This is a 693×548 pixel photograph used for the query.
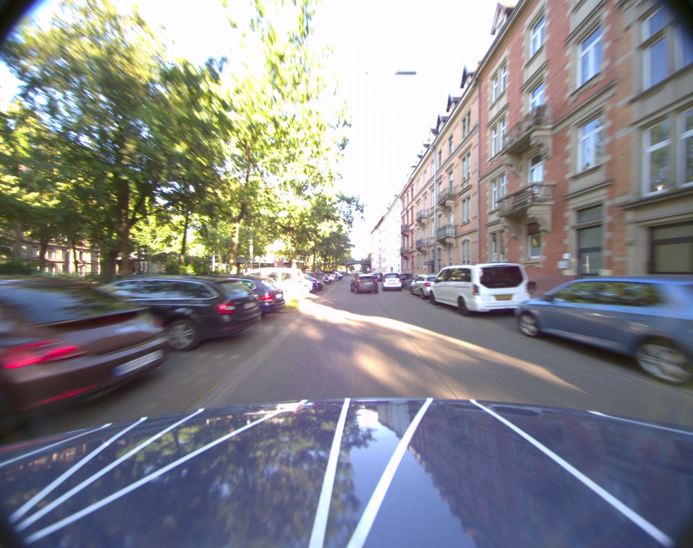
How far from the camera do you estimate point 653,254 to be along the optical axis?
26.4 feet

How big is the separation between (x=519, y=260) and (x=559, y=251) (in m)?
2.70

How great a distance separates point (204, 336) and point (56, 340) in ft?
7.38

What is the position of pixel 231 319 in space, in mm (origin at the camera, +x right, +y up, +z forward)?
(-2322, -847, 4873)

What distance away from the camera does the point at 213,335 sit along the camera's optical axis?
4.70 metres

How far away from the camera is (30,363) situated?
2247 millimetres

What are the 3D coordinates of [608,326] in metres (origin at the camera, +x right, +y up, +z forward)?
(4.22, -0.80, 3.94)

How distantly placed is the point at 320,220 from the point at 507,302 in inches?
759

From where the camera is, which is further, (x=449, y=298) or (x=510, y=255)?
(x=510, y=255)

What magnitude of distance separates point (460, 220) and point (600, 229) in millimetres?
12363

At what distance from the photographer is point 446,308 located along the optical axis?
11.5m

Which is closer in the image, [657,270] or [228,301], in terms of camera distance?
[228,301]

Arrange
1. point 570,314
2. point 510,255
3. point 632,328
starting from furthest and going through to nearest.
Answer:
point 510,255 > point 570,314 > point 632,328

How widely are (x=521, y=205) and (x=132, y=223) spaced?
20.4m

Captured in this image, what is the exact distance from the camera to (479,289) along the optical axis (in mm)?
7900

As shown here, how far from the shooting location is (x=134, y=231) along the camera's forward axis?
1411 cm

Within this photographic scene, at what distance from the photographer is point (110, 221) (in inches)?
491

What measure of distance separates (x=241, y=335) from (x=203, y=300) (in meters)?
1.02

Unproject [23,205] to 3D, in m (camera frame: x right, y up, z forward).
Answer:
(-18.57, 4.07, 13.93)

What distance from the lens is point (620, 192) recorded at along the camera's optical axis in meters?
8.78

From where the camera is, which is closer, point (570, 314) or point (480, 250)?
point (570, 314)

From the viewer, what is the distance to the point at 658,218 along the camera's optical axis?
764 cm

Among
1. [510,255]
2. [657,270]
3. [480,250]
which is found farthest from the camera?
[480,250]
